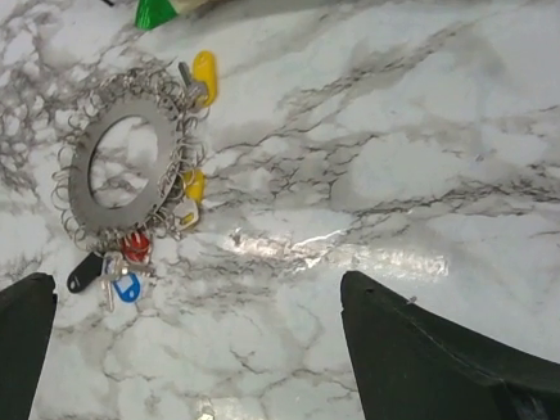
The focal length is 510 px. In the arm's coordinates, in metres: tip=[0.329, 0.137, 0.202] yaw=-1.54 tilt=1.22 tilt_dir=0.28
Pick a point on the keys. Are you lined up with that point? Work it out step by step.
Keys: pixel (125, 285)
Spot straight below the gripper: (382, 318)
Gap right in the image: about -0.207 m
Gap up in the image: about 0.037 m
Image right, in the arm's axes = (cos(yaw), sin(yaw)) = (cos(-1.54), sin(-1.54)) = (0.031, -1.000)
Image up, in the arm's axes = (-sin(yaw), cos(yaw)) = (1.000, 0.031)
Move = gap right * image right + gap up * image up = -0.207 * (0.031, -1.000) + 0.037 * (1.000, 0.031) = (0.031, 0.208) m
New position = tip + move = (0.329, 0.137) + (0.031, 0.208) = (0.360, 0.345) m
Length of the move = sqrt(0.031^2 + 0.208^2) = 0.210 m
Lined up (within 0.02 m)? 0.210 >= 0.02, so no
